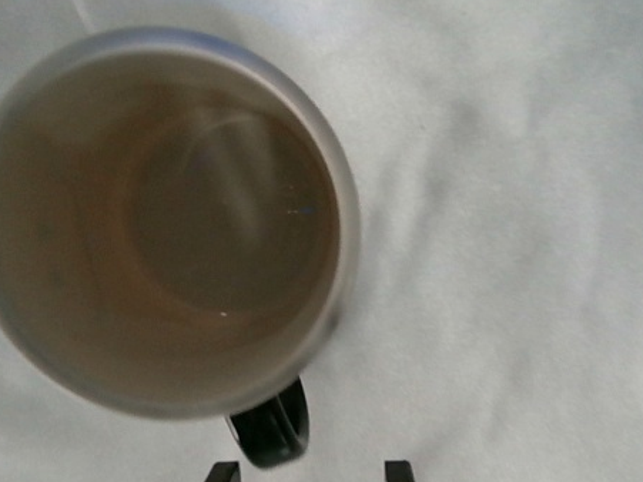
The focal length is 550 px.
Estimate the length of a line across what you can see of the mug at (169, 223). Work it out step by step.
Real size ≈ 12.8 cm
Edges: (100, 402), (238, 46)
Size in the image = √((238 − 100)² + (402 − 46)²) = 382 px
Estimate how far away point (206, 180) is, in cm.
20.7
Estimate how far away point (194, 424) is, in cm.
22.8
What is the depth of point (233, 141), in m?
0.205
